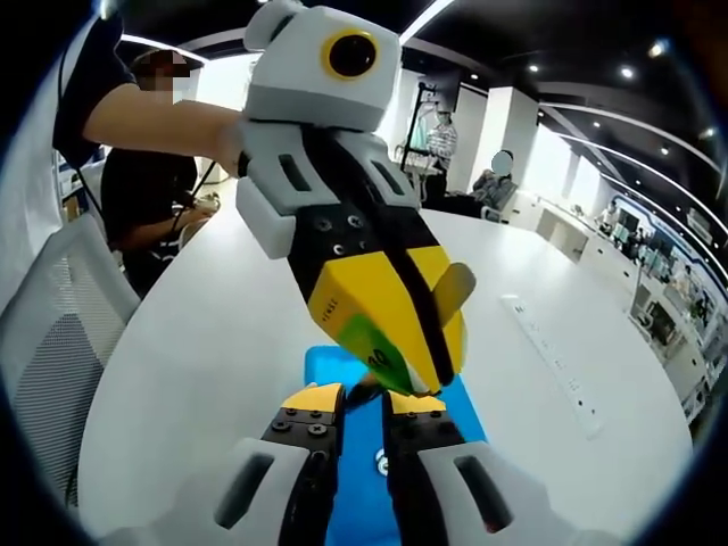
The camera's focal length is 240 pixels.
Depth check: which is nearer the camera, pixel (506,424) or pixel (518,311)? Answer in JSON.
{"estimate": "pixel (506,424)"}
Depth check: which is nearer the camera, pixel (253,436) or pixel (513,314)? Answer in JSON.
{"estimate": "pixel (253,436)"}
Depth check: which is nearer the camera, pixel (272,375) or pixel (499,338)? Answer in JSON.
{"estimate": "pixel (272,375)"}
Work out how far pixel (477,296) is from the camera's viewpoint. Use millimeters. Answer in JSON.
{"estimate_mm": 372}
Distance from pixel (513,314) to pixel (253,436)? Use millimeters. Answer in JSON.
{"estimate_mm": 395}
